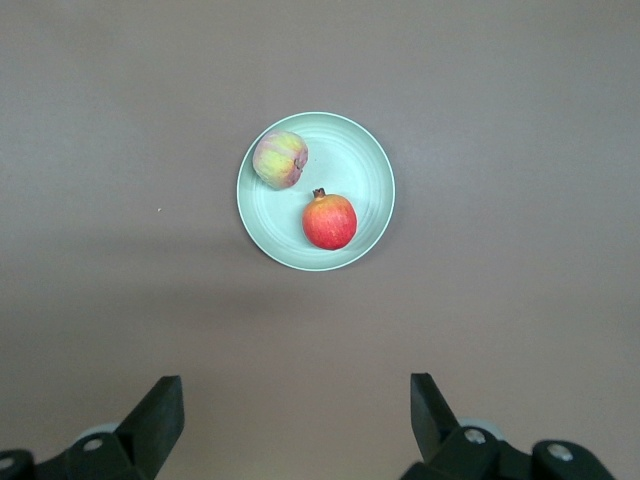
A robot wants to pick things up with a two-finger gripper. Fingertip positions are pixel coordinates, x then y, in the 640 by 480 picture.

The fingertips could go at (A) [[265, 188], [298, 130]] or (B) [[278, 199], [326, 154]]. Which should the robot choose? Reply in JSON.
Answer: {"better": "A", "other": "slips"}

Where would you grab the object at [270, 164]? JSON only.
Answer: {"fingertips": [[258, 182], [303, 133]]}

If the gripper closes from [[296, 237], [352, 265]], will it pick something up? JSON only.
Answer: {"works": false, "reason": "slips"}

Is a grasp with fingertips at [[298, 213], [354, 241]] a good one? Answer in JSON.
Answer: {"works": true}

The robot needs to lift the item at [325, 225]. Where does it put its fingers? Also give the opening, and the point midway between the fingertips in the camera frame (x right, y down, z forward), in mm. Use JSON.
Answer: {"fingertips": [[299, 234], [358, 208]], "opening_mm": 90, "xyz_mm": [10, -28, 540]}

